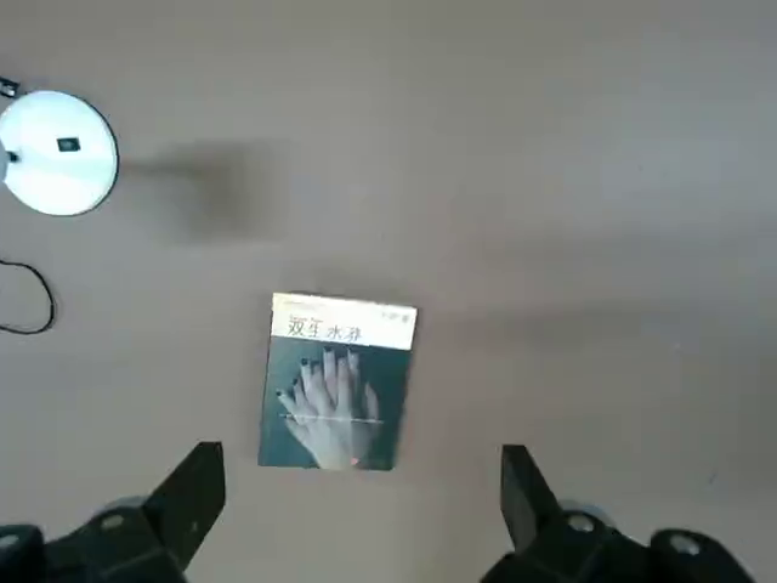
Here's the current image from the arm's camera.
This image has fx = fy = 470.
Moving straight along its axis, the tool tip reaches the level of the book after 391 mm.
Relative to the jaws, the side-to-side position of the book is 60 mm left.
